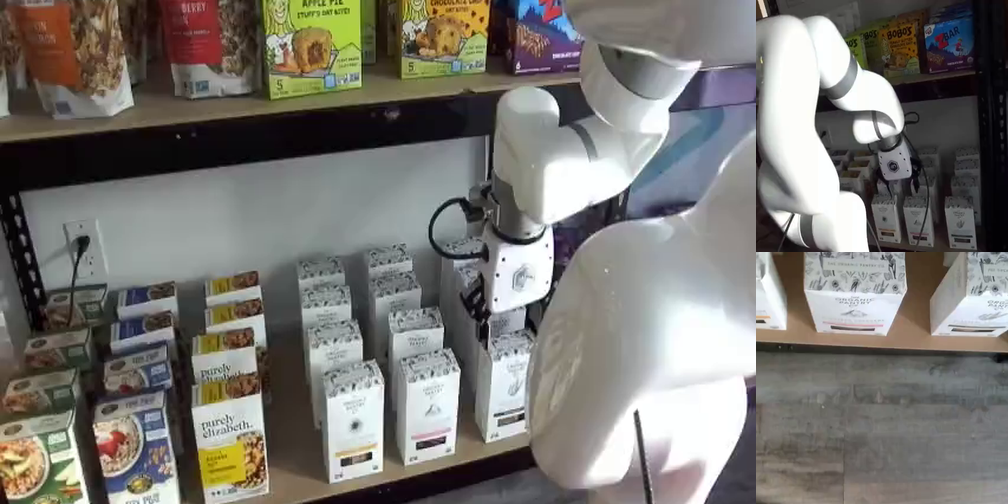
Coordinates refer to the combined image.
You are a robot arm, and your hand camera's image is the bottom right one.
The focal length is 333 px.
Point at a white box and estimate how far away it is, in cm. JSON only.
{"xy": [991, 296], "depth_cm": 41.5}
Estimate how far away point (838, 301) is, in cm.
41.8
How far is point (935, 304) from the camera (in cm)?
55.6
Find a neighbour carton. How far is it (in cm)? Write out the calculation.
Pixel: (855, 294)
Endpoints: (805, 293), (905, 293)
Span in the image = 905 - 805 = 100 px
True span ~ 12.0 cm
Distance from the camera = focal length * true span / span in the image = 333 * 12.0 / 100 = 40.0 cm
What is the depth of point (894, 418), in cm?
63.5
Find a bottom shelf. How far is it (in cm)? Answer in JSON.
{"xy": [866, 340], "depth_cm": 57.8}
